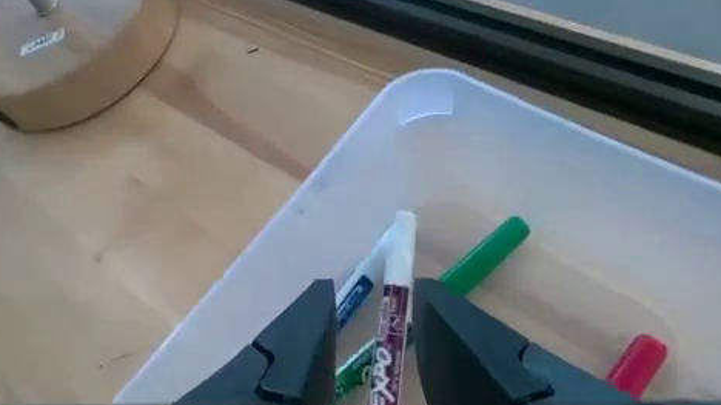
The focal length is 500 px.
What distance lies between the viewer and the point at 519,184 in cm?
17.5

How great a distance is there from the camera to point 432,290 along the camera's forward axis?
0.097 m

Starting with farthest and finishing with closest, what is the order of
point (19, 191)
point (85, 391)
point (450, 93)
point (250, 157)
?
point (19, 191), point (250, 157), point (85, 391), point (450, 93)

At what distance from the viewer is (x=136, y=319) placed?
0.218m

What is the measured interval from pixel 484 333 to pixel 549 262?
12.3 centimetres

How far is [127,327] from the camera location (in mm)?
217

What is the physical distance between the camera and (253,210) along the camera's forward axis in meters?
0.233

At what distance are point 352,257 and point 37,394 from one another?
156mm

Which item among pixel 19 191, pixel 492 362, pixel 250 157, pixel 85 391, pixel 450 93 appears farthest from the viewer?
pixel 19 191

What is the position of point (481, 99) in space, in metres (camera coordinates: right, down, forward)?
(0.038, -0.033, 0.160)

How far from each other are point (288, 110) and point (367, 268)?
0.343ft

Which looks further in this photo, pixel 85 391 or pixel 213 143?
pixel 213 143

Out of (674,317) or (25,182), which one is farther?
(25,182)

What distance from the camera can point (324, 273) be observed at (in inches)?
7.13

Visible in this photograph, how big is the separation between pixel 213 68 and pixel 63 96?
0.281 feet

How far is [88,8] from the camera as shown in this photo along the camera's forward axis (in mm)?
285

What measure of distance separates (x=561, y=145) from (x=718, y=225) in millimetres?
44

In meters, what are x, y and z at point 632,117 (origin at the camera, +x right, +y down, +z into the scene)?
(0.113, -0.035, 0.213)

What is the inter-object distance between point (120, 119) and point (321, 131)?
12.6cm

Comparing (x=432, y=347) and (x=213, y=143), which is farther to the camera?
(x=213, y=143)

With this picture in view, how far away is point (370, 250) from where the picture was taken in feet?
0.654

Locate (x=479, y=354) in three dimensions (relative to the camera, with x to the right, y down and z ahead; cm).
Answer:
(1.7, 2.1, 7.0)

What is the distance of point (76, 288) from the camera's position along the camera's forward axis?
233 millimetres
